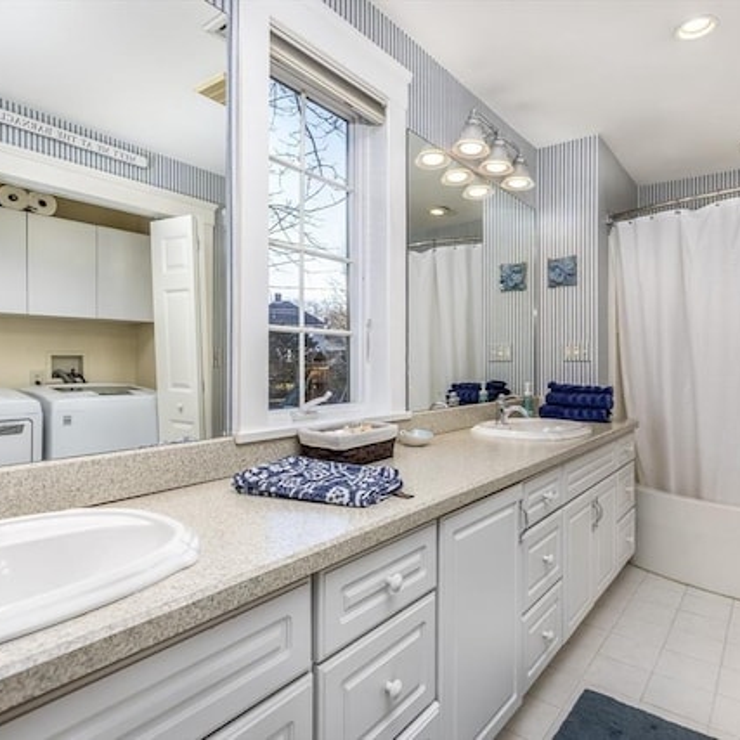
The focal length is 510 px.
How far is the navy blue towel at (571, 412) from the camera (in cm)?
255.3
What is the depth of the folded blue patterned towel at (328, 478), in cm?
114.7
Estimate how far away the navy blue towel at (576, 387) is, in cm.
260.0
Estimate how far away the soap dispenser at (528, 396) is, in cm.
266.8
